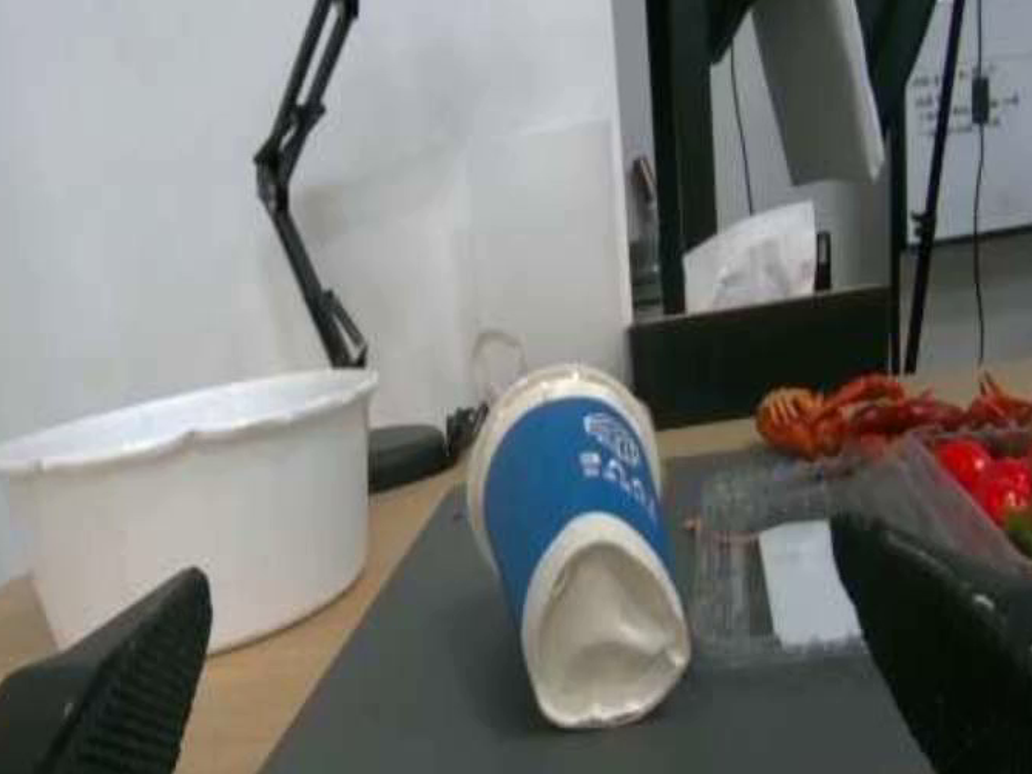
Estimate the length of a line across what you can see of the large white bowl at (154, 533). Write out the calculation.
Actual span ~ 18.2 cm
Edges: (33, 564), (367, 480)
Span in the image = sqrt((367 - 33)**2 + (564 - 480)**2) = 344 px
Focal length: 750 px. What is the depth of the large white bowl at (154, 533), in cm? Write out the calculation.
Depth = focal length * actual span / span in the image = 750 * 18.2 / 344 = 39.7 cm
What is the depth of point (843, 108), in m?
1.238
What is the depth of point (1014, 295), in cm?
252.7
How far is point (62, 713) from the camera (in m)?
0.085
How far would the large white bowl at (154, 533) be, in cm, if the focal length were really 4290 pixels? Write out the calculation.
Depth = focal length * actual span / span in the image = 4290 * 18.2 / 344 = 227.0 cm
